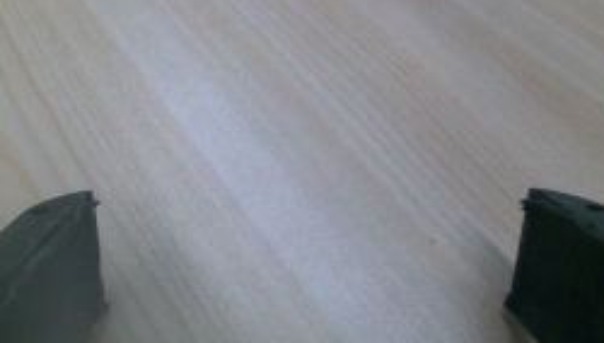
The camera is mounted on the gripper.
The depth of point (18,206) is 13.9 centimeters.
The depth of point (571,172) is 15.9 centimeters.
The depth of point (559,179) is 15.7 centimeters.
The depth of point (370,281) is 13.6 centimeters.
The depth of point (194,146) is 15.4 centimeters.
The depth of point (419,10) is 19.1 centimeters.
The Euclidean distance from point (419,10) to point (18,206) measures 14.6 centimeters.
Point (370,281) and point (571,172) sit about 7.0 centimeters from each other.
